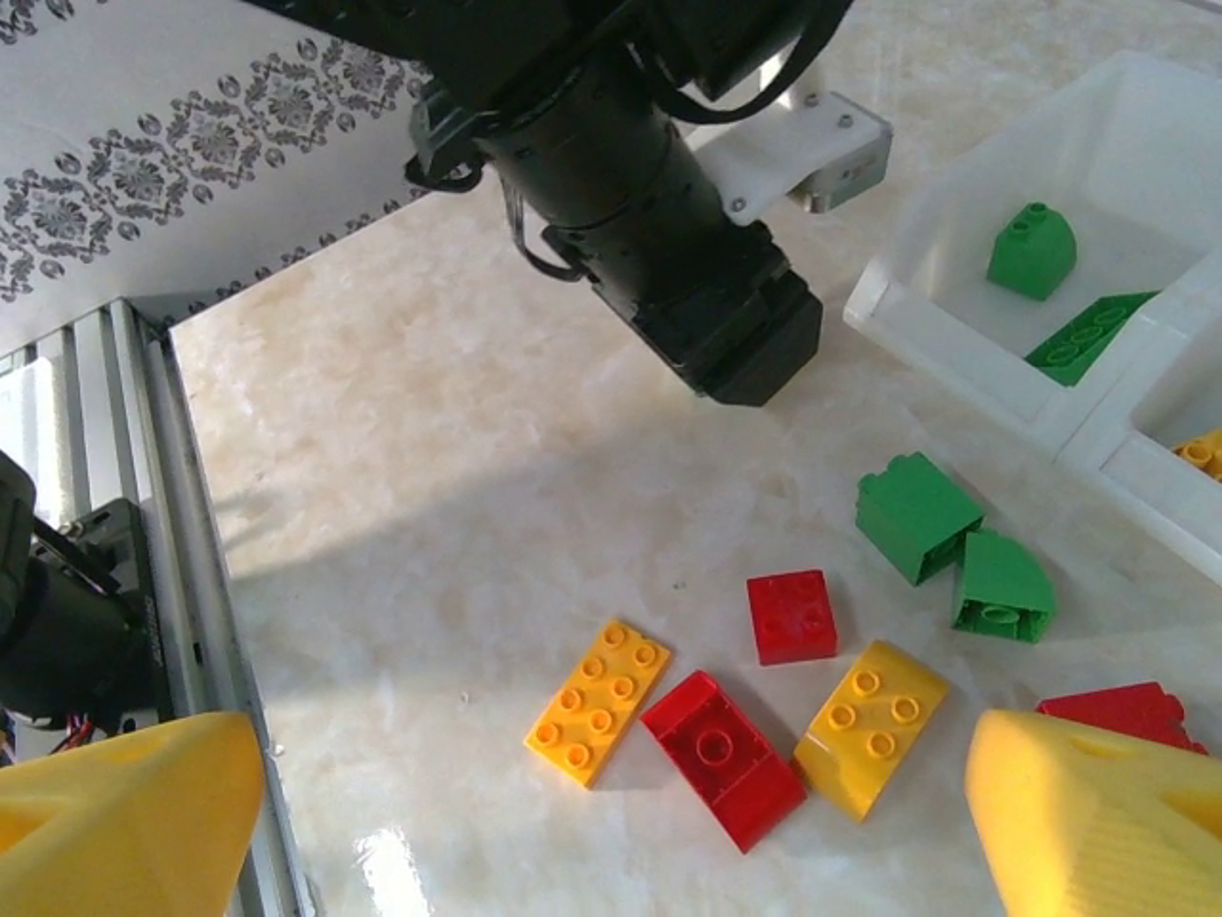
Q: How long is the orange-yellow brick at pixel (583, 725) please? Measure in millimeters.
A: It measures roughly 62 millimeters.
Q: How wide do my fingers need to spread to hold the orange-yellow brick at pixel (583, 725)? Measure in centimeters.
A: roughly 3.1 centimeters
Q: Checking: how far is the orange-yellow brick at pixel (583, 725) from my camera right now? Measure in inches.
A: The orange-yellow brick at pixel (583, 725) sits about 12.0 inches away.
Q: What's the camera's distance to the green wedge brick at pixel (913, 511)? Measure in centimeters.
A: I'd say 30.2 centimeters.
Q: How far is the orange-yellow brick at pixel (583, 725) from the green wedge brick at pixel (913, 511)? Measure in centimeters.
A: Straight line: 15.9 centimeters.
